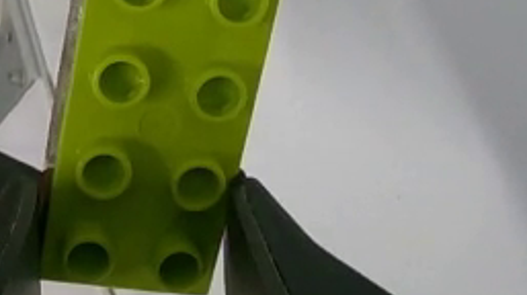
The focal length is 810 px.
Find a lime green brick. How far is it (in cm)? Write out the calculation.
Pixel: (173, 7)
Edges: (57, 92), (249, 125)
Size in the image = √((249 − 57)² + (125 − 92)²) = 195 px
Real size ≈ 3.3 cm
Depth = focal length × real size ÷ size in the image = 810 × 3.3 ÷ 195 = 13.7 cm
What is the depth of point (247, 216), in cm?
12.0
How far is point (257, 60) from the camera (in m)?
0.135
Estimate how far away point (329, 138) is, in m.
0.327
